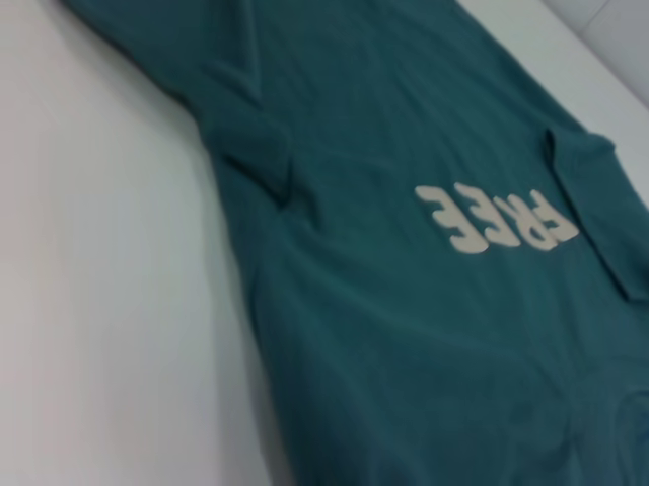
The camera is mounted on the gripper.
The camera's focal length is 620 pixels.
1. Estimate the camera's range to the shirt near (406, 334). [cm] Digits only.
27.3
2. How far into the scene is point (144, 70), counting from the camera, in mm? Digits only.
326
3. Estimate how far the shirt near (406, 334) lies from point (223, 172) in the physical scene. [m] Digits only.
0.114
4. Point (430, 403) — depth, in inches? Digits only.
10.0
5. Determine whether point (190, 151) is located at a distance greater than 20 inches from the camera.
No
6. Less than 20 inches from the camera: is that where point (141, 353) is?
Yes
